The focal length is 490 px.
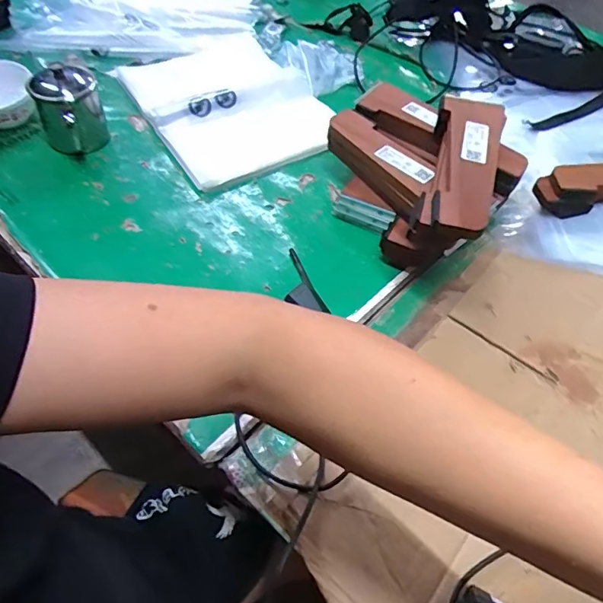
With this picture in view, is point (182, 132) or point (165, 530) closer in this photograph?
point (165, 530)

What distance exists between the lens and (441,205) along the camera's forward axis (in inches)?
20.32

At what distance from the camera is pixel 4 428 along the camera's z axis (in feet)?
0.720

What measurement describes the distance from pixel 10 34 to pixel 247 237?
0.646 m

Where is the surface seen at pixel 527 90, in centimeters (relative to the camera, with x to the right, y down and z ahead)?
(42.5, -39.6, 91.7)

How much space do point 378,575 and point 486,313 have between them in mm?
319

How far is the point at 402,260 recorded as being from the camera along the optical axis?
64.2 cm

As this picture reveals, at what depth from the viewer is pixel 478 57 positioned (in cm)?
102.2

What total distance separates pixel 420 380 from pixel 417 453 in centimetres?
3.5

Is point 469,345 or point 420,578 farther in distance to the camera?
point 469,345

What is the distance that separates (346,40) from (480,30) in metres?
0.275

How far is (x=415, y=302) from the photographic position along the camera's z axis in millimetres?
600

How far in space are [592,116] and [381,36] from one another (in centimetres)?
42.9

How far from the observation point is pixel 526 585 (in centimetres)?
41.0

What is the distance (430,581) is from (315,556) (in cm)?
9.9

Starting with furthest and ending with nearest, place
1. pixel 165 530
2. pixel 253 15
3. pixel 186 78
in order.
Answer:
pixel 253 15 > pixel 186 78 > pixel 165 530

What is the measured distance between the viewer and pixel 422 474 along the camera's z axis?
0.234 meters

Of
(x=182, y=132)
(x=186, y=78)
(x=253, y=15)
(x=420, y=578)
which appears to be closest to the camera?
(x=420, y=578)

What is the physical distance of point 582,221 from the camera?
2.267ft

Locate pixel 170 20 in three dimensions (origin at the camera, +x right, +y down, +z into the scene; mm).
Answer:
(-224, -483, 836)

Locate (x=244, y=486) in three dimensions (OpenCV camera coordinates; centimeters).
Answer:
(-5.4, 17.3, 45.4)

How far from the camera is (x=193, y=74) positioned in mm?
886

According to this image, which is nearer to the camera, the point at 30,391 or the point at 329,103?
the point at 30,391
